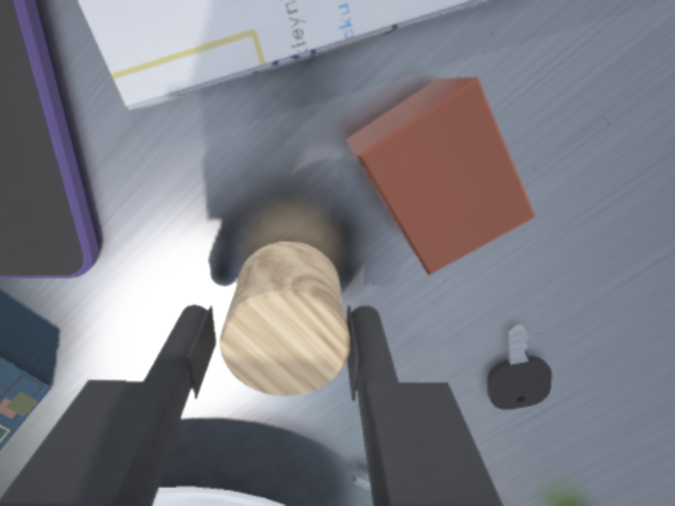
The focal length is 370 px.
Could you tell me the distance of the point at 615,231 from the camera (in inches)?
5.86

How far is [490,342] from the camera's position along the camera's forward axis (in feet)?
0.547

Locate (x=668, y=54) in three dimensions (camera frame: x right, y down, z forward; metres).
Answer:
(0.103, -0.062, 0.124)

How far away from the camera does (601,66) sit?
0.405 ft

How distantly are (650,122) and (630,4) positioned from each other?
0.126ft

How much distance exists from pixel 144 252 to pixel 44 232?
0.032 meters

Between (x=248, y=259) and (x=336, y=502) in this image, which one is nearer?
(x=248, y=259)

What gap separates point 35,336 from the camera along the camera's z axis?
5.78 inches

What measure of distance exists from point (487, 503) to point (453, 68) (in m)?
0.116

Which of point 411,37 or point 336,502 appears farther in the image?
point 336,502

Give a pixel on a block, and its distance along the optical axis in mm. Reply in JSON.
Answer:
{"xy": [443, 172], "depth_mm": 101}

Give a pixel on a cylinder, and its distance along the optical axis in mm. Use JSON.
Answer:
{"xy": [286, 322], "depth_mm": 108}

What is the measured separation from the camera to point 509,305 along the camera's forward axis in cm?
15.9

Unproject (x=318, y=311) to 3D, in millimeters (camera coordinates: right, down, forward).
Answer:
(-6, 17, 107)

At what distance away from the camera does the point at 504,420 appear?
18.8cm

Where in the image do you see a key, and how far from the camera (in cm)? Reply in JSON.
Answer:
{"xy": [519, 375], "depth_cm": 17.2}

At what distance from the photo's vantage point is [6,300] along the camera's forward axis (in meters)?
0.139

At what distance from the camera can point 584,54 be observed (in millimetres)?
121
